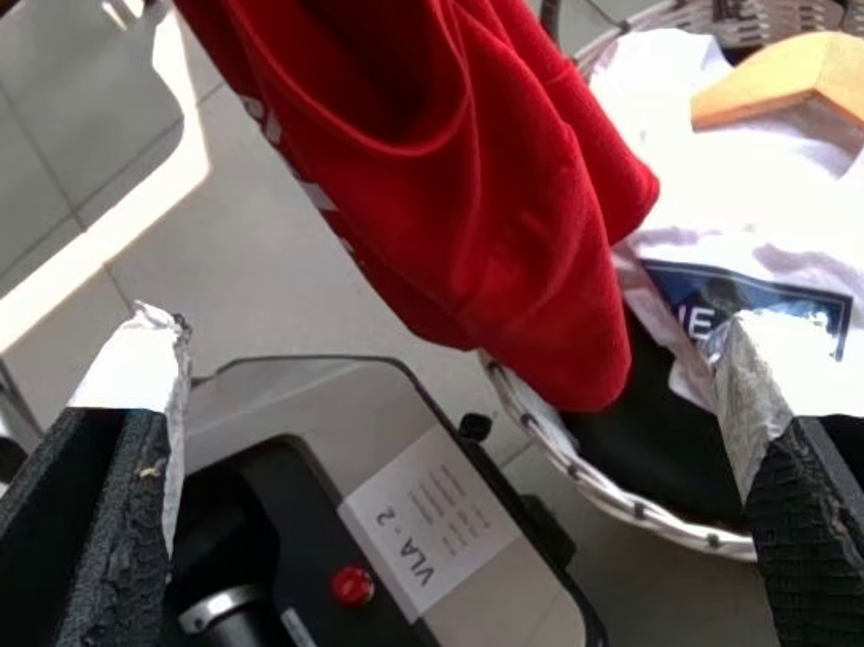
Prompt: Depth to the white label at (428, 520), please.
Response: From where the picture was taken, the white label at (428, 520) is about 72.4 cm away.

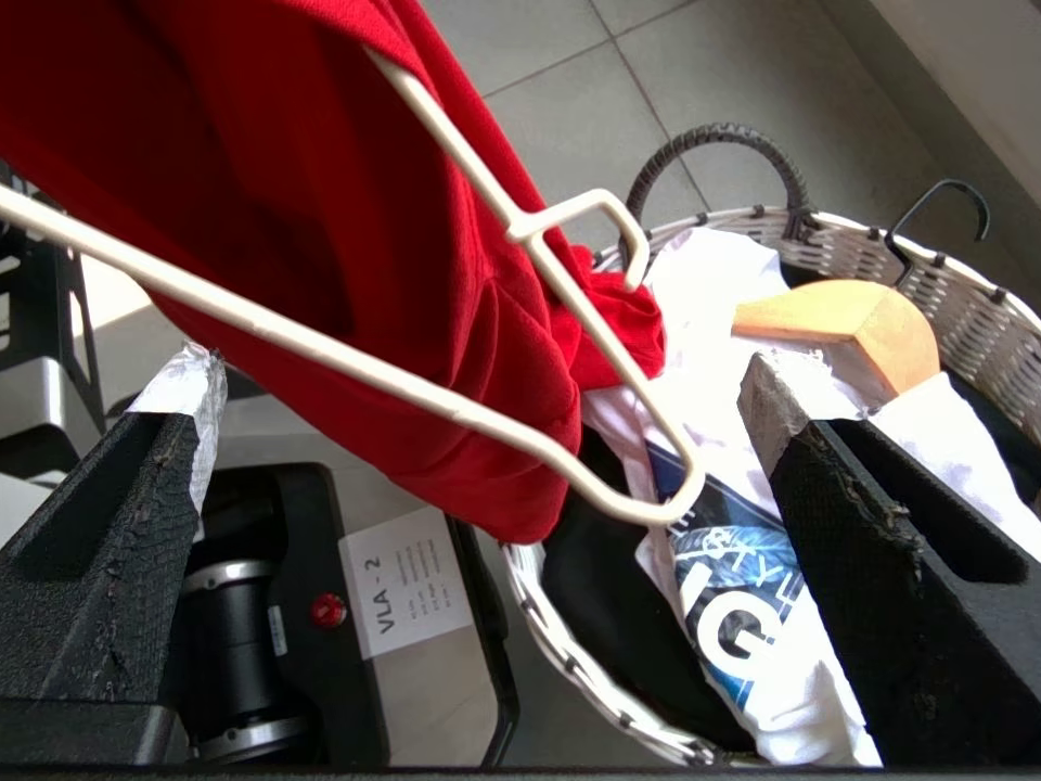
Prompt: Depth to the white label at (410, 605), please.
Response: From where the picture was taken, the white label at (410, 605) is about 57.1 cm away.

